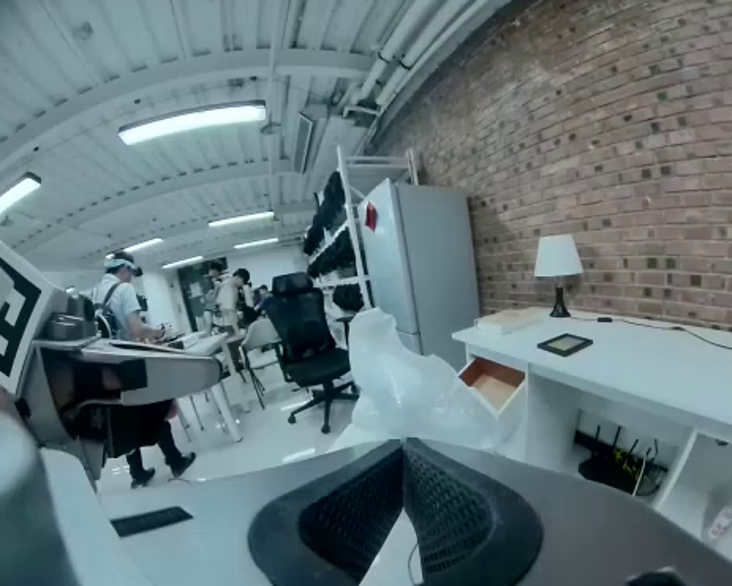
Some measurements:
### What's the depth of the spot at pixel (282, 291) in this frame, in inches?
78.8

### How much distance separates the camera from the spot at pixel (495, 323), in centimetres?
86.2

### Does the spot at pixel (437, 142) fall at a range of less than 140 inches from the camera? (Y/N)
Y

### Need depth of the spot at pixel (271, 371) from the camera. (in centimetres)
304.2

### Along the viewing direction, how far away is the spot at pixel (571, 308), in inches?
36.2

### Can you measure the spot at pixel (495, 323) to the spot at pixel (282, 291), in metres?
1.670

